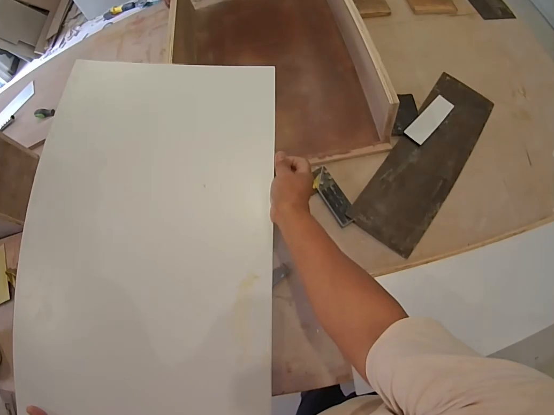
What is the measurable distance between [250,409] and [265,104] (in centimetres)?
50.9

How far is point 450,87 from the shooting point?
2.192 feet

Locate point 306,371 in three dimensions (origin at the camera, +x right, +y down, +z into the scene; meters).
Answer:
(0.057, 0.305, 0.558)

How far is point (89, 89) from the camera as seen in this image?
48.4cm

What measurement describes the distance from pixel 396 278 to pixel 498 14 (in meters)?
0.876

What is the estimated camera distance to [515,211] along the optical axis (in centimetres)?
58.0

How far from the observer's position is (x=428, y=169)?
0.625m

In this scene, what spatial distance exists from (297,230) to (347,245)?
0.181 meters

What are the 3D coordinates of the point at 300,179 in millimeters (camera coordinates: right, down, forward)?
(37, -43, 507)

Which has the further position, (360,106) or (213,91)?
(360,106)

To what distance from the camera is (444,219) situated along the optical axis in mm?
598

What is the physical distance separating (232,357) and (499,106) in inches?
30.78

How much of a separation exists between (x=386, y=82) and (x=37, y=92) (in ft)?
3.943

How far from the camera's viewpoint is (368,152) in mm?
656

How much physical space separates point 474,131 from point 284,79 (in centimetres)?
46.0

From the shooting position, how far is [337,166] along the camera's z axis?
654 millimetres

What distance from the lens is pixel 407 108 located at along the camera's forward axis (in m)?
0.676

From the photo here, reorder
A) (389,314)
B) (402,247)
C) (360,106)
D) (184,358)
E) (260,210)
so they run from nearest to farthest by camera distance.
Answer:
(389,314) → (184,358) → (260,210) → (402,247) → (360,106)

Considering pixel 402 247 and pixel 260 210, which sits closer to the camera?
pixel 260 210

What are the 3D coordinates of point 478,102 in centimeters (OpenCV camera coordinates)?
(47.9, -24.4, 64.5)

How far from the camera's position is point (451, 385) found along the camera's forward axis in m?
0.221

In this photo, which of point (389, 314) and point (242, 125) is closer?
point (389, 314)

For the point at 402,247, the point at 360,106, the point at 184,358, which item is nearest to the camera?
the point at 184,358
